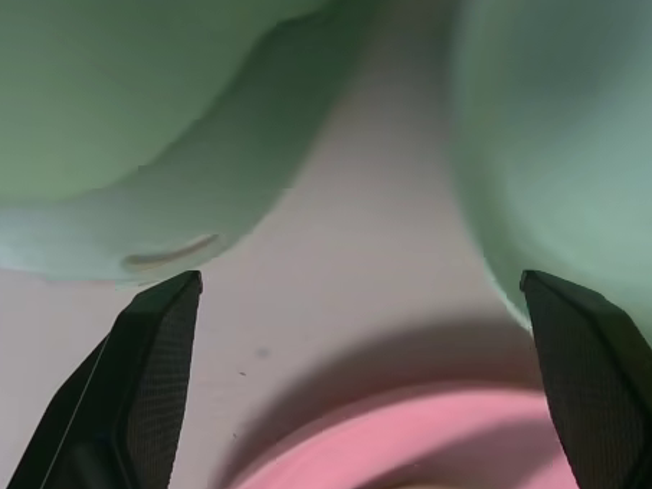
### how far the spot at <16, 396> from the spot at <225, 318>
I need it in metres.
0.075 m

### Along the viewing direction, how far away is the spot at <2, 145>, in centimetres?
16.2 cm

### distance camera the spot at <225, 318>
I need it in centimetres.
19.0 cm

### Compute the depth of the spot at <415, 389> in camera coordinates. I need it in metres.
0.207 m

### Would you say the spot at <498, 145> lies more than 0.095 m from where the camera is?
Yes

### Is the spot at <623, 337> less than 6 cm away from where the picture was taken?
No

